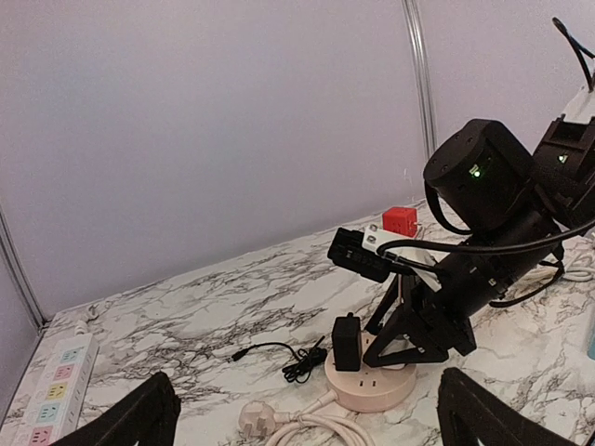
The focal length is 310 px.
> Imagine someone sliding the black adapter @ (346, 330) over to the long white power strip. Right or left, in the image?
Left.
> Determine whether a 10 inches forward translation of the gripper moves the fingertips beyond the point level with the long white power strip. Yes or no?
Yes.
